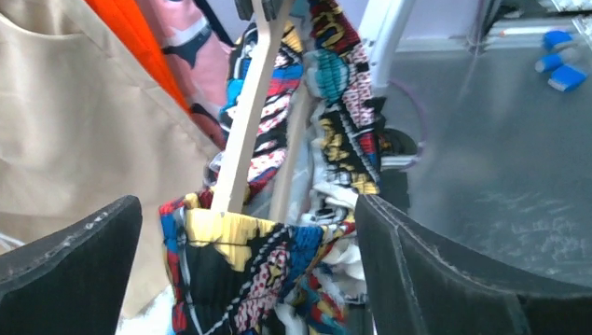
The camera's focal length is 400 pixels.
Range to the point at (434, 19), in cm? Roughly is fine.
Roughly 83 centimeters from the viewpoint.
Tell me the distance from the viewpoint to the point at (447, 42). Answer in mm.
Roughly 850 millimeters.
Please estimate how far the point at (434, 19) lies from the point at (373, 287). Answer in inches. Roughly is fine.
It comes to 33 inches.
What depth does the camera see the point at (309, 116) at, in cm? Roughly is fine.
Around 33 centimeters.
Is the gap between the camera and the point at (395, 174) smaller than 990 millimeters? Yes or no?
Yes.
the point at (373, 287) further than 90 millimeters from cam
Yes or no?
Yes.
